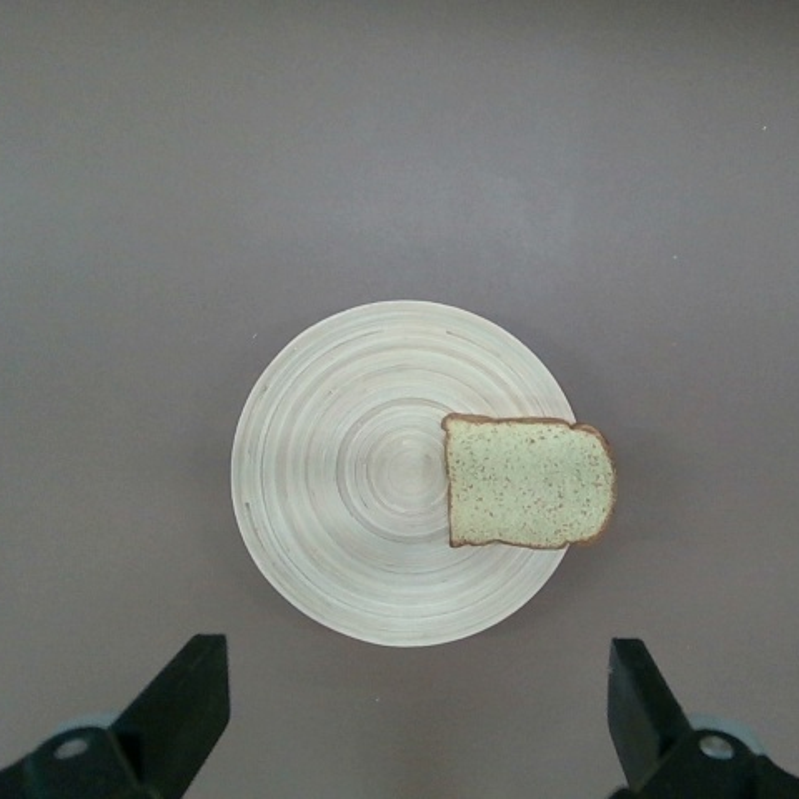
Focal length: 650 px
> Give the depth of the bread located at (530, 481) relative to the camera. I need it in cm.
~53.5 cm
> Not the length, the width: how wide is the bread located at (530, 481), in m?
~0.139 m
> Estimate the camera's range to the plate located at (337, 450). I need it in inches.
~22.3 in
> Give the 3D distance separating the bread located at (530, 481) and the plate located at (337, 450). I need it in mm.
~170 mm
